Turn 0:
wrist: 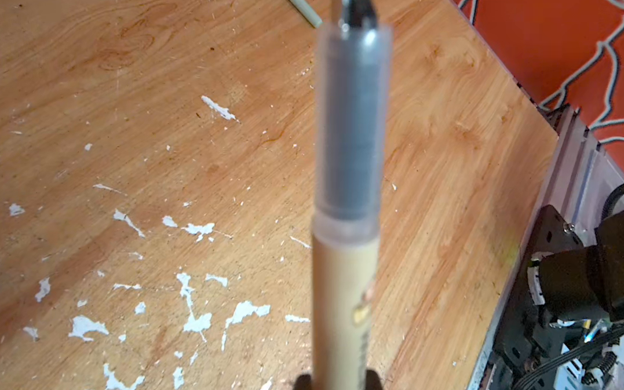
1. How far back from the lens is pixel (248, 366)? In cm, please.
25.8 cm.
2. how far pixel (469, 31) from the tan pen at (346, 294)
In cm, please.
53.5 cm.
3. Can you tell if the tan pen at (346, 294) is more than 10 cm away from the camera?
Nope.
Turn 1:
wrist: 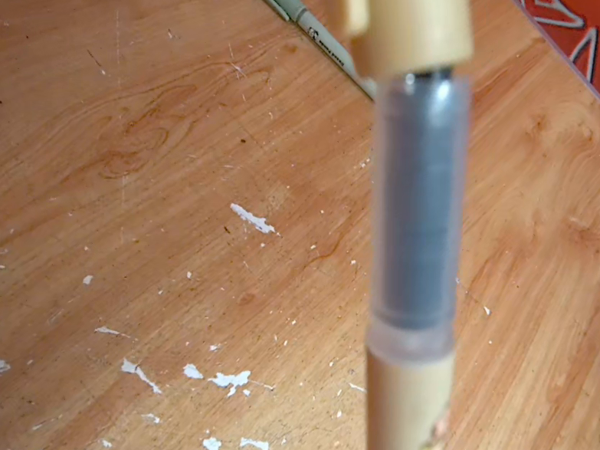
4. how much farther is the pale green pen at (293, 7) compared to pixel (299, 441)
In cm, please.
12.3 cm.
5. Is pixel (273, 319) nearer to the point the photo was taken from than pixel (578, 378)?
Yep.
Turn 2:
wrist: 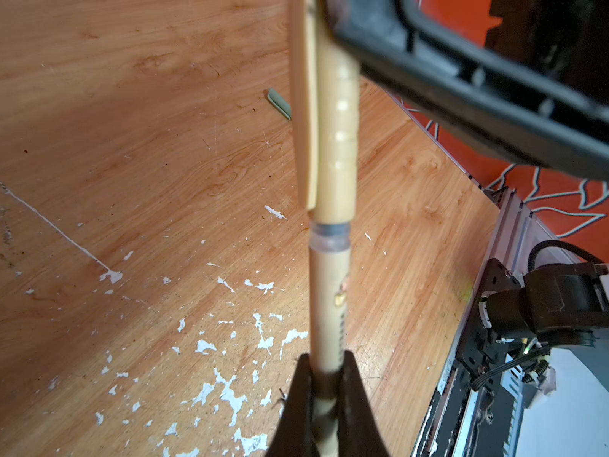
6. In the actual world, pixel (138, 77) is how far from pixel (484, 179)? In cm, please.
68.6 cm.
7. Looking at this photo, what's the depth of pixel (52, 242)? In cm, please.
25.6 cm.
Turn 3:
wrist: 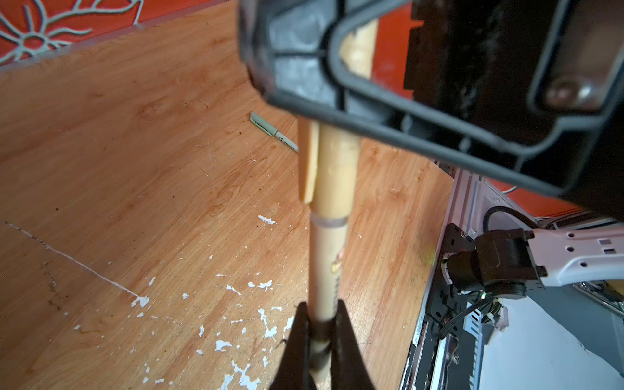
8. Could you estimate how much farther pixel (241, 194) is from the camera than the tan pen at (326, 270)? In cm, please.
28.9 cm.
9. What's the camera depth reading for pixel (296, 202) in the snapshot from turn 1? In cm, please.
33.4 cm.
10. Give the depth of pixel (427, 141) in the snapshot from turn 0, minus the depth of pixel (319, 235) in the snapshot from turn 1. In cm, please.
7.3 cm.
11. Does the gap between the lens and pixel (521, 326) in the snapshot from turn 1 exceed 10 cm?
Yep.
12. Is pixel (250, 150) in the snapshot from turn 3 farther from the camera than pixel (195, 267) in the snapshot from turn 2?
Yep.
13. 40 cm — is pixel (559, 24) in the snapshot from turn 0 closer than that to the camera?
Nope.
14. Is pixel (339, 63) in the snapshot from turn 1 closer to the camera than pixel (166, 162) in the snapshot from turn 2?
Nope.
